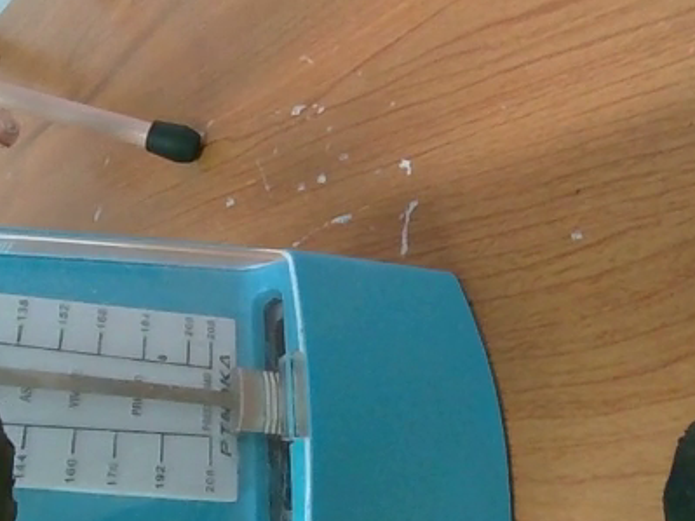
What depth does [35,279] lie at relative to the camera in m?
0.17

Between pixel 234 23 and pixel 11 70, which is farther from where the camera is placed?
pixel 11 70

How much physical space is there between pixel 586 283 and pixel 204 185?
0.22 meters

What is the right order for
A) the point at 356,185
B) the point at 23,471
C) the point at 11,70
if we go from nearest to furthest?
the point at 23,471 < the point at 356,185 < the point at 11,70

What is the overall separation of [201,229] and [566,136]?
0.637ft

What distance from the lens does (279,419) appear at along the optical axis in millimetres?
170

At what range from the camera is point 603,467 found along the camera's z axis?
0.17 meters

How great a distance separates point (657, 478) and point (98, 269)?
148 mm

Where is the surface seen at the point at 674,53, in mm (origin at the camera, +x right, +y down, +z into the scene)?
(90, -57, 184)

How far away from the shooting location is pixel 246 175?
0.32m

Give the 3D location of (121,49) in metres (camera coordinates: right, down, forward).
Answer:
(-0.165, -0.153, 0.481)

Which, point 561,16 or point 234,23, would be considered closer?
point 561,16

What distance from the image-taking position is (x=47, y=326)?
0.554ft

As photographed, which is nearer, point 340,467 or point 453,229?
point 340,467

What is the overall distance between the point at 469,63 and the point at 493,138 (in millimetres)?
34

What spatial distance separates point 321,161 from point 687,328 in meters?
0.16

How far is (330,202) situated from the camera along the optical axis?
0.27 metres

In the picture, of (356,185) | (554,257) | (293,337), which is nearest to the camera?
(293,337)

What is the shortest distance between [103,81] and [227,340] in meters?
0.38

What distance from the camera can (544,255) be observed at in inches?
7.82

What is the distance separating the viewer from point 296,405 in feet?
0.55

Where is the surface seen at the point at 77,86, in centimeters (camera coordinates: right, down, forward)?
(-21.6, -13.9, 52.9)

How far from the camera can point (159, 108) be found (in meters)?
0.41
